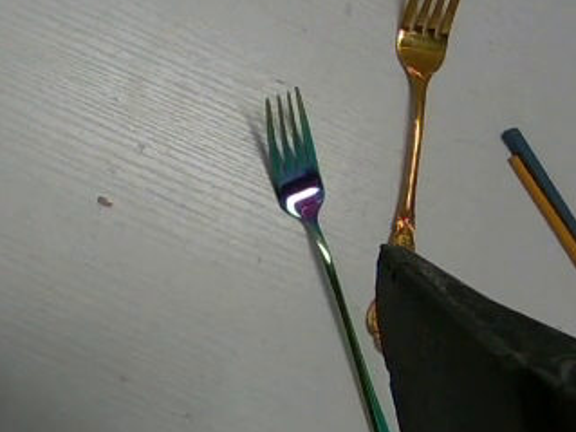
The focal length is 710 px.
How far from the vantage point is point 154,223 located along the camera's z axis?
318mm

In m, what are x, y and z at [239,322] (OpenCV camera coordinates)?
(-0.023, 0.049, 0.330)

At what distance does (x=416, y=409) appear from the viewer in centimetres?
12.6

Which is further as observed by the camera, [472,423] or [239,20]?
[239,20]

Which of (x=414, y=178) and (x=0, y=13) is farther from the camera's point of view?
(x=414, y=178)

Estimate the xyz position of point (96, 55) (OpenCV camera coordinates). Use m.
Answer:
(-0.087, -0.073, 0.311)

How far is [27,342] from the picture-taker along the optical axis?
299 mm

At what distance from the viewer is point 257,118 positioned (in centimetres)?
33.4

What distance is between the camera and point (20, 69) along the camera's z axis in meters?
0.30

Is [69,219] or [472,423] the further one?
[69,219]

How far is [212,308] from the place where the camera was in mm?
326

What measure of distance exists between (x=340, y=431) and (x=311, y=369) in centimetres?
3.3

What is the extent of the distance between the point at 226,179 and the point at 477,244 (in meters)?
0.13

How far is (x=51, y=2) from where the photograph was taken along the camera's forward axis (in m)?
0.30

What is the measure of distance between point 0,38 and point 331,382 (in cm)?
21.9

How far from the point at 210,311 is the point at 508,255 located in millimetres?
156

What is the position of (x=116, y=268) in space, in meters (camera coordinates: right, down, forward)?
(-0.077, 0.023, 0.312)

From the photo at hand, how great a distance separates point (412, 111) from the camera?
36.0 cm

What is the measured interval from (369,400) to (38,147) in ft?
0.64

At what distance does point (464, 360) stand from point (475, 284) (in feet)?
0.91

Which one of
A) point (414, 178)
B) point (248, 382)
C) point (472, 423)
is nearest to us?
point (472, 423)

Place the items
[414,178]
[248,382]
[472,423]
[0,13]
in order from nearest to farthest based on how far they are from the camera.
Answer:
[472,423] → [0,13] → [248,382] → [414,178]

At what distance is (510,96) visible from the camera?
378 mm
